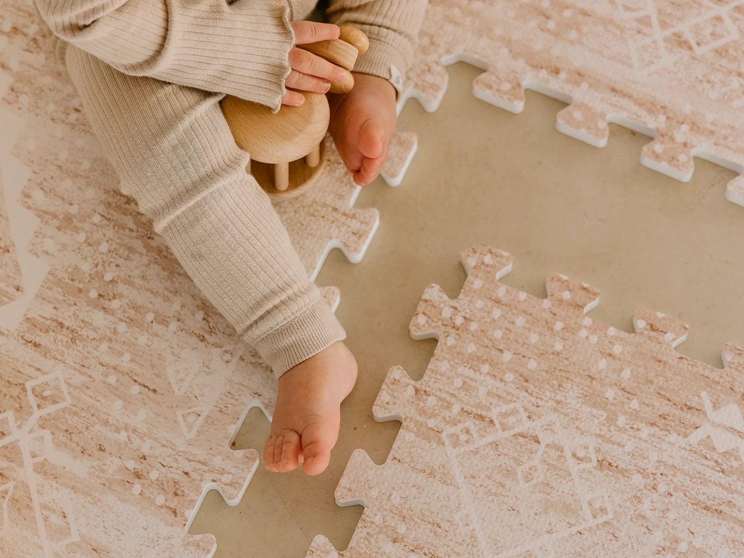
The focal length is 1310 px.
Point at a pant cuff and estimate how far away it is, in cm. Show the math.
Location: (301, 338)
Opposite edges: (263, 359), (335, 317)
Size in the image = sqrt((335 - 263)^2 + (359 - 317)^2) = 83 px
Physical size: about 5.7 cm
Depth = focal length * physical size / size in the image = 1310 * 5.7 / 83 = 90.0 cm
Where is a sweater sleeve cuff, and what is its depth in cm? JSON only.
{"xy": [253, 50], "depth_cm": 86.2}
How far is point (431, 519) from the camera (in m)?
0.901
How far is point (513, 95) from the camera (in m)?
0.985
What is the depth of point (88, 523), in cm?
90.3
